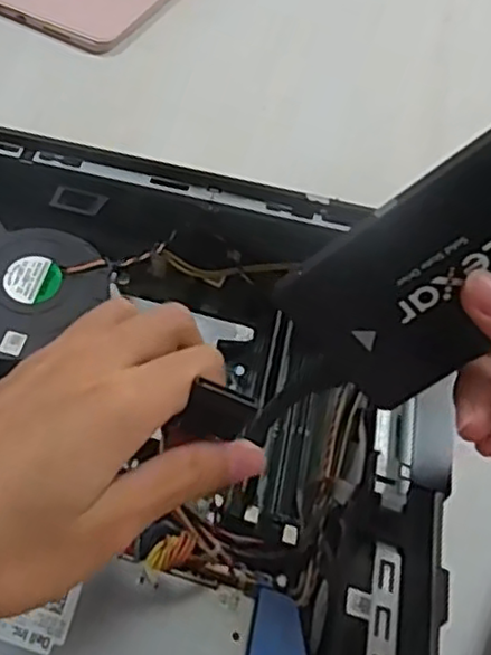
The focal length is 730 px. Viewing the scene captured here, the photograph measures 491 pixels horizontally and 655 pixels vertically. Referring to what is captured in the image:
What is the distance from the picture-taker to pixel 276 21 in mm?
707

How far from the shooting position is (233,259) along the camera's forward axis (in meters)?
0.471

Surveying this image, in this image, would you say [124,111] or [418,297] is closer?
[418,297]

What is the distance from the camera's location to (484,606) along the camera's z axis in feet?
1.390

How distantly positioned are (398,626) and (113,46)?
1.771 ft

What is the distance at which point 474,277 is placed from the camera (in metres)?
0.257

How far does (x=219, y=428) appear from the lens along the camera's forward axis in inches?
10.63

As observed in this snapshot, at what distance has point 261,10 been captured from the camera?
28.12 inches

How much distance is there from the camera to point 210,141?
0.609 m

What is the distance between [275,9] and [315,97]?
14.2 cm

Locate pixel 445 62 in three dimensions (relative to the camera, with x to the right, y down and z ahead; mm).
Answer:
(185, -250, 684)

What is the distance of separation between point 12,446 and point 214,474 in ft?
0.237

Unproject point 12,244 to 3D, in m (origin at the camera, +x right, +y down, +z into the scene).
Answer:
(-0.137, -0.049, 0.411)

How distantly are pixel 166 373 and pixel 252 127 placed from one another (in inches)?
16.45

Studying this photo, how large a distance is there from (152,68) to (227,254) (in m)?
0.274

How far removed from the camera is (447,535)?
45.3cm

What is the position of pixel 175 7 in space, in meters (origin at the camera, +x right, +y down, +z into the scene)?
(-0.071, -0.330, 0.708)

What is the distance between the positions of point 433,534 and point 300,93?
0.431m

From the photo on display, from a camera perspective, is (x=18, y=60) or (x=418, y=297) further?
(x=18, y=60)

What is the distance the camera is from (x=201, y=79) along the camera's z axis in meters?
0.650
